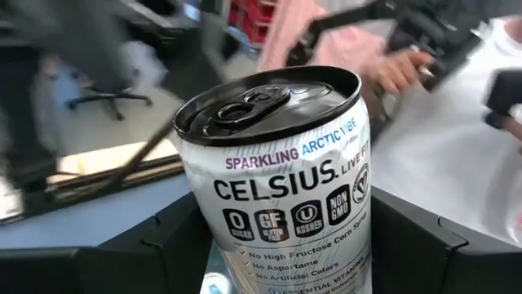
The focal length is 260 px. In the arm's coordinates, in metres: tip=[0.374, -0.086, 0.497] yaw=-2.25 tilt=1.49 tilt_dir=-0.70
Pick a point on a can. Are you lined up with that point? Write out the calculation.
Can: at (278, 144)
Where the gripper would land if lowered straight down: (288, 195)
Error right in the picture ≈ -0.014 m
Error up in the picture ≈ -0.033 m, ignoring height (the point only appears above the landing spot because of the viewpoint)
Picture right, in the arm's axes = (cos(yaw), sin(yaw)) = (cos(-2.25), sin(-2.25)) = (-0.628, -0.778)
Picture up, in the arm's axes = (-sin(yaw), cos(yaw)) = (0.778, -0.628)
Move = error right × picture right + error up × picture up = -0.014 × (-0.628, -0.778) + (-0.033) × (0.778, -0.628) = (-0.017, 0.032) m
Target = tip + move = (0.374, -0.086) + (-0.017, 0.032) = (0.357, -0.054) m
Length of the move = √((-0.017)² + 0.032²) = 0.036 m
Lined up (within 0.02 m)? 0.036 ≥ 0.02, so no
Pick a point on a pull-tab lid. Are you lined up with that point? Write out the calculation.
Pull-tab lid: at (272, 104)
Where the gripper would land if lowered straight down: (288, 195)
Error right in the picture ≈ -0.016 m
Error up in the picture ≈ -0.013 m, ignoring height (the point only appears above the landing spot because of the viewpoint)
Picture right, in the arm's axes = (cos(yaw), sin(yaw)) = (cos(-2.25), sin(-2.25)) = (-0.628, -0.778)
Picture up, in the arm's axes = (-sin(yaw), cos(yaw)) = (0.778, -0.628)
Move = error right × picture right + error up × picture up = -0.016 × (-0.628, -0.778) + (-0.013) × (0.778, -0.628) = (0.000, 0.021) m
Target = tip + move = (0.374, -0.086) + (0.000, 0.021) = (0.374, -0.065) m
Length of the move = √(0.000² + 0.021²) = 0.021 m
Lined up (within 0.02 m)? 0.021 ≥ 0.02, so no
